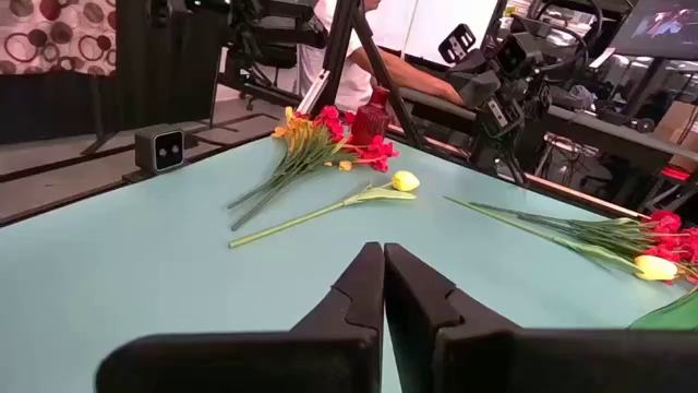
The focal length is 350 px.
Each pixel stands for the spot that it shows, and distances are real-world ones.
I'd like to know the distance between pixel (354, 156) and pixel (641, 32).
Approximately 111.8 centimetres.
how far apart pixel (175, 161) and pixel (189, 137)
Approximately 4.0 centimetres.
distance pixel (366, 297) and pixel (296, 110)
Approximately 70.5 centimetres.
Now determine: pixel (366, 297) or pixel (189, 137), which is farther from the camera?
Pixel (189, 137).
How far back from the lens is pixel (175, 161)?
Approximately 43.0 centimetres.
Pixel (377, 236) and pixel (296, 110): which of them is farther from the lens?
Pixel (296, 110).
